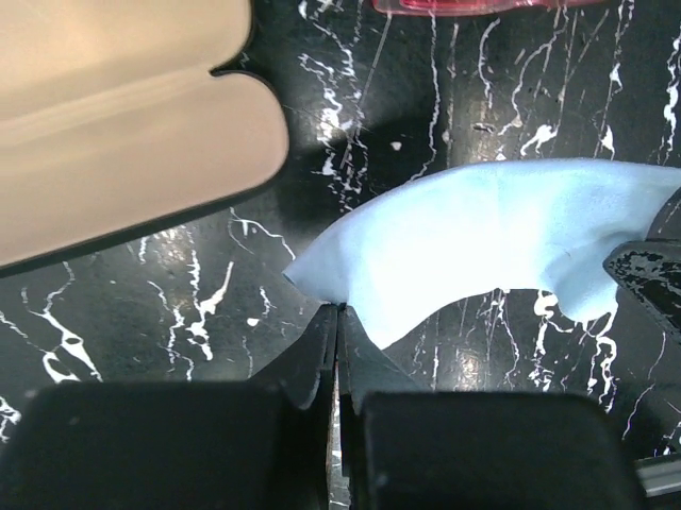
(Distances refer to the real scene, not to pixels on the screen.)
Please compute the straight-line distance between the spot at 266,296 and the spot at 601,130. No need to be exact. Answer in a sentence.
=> The straight-line distance between the spot at 266,296 and the spot at 601,130 is 210 mm.
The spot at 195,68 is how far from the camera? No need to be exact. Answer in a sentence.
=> The range from the camera to the spot at 195,68 is 175 mm.
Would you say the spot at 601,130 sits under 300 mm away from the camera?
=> yes
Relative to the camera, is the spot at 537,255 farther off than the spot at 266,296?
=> no
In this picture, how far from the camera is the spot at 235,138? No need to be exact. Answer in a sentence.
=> From the lens, the spot at 235,138 is about 171 mm away.
